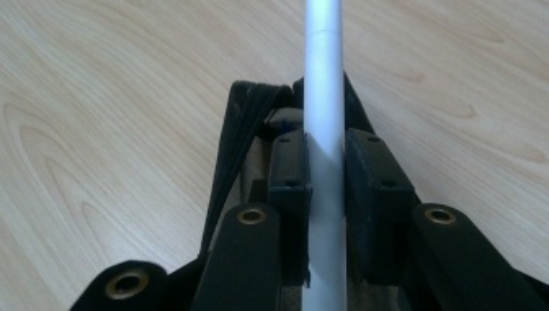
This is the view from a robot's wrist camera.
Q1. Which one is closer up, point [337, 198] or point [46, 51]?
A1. Point [337, 198]

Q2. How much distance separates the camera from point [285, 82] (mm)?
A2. Approximately 260 mm

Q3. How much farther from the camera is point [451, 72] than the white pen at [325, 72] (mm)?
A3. Approximately 128 mm

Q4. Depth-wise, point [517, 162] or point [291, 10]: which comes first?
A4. Point [517, 162]

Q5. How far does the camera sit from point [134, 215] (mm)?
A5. Approximately 241 mm

